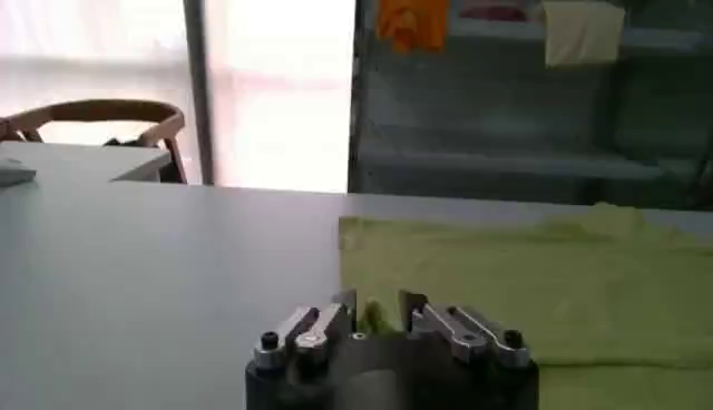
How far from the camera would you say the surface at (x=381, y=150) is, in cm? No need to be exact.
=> Roughly 112 cm
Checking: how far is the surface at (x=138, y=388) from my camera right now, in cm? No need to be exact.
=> Roughly 22 cm
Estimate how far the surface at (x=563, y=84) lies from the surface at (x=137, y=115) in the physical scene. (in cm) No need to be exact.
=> Roughly 175 cm
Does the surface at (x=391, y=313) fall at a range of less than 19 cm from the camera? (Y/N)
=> N
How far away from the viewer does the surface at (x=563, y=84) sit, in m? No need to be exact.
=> Roughly 1.36 m
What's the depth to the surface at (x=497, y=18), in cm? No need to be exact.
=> Roughly 108 cm
